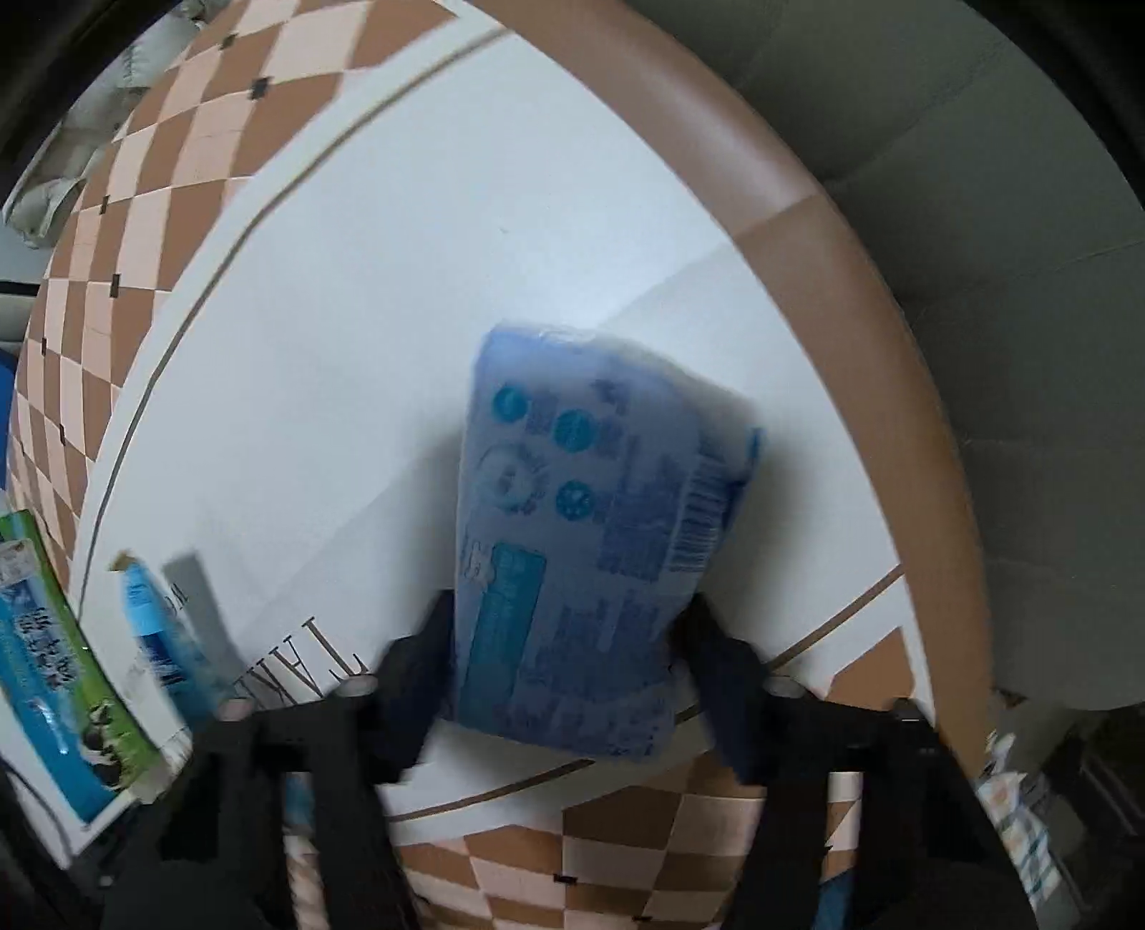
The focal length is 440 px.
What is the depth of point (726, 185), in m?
0.093
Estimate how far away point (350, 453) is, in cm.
11.9
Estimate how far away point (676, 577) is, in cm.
8.9
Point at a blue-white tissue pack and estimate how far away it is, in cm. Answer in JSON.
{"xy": [606, 466], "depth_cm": 8.1}
